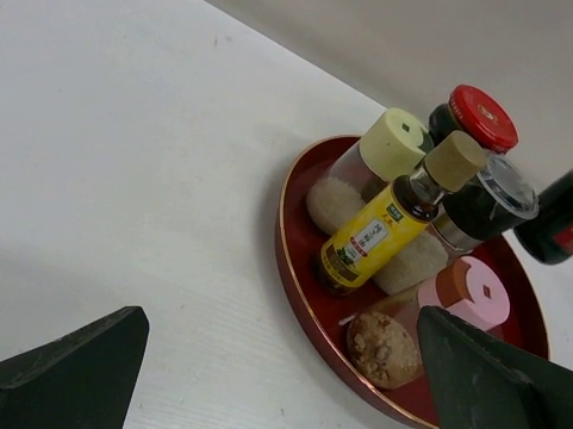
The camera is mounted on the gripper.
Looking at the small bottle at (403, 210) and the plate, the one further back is the plate.
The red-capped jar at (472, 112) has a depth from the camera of 348 mm.
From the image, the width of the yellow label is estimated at 39 mm.
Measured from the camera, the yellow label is 322 mm away.
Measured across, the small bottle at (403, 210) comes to 37 mm.
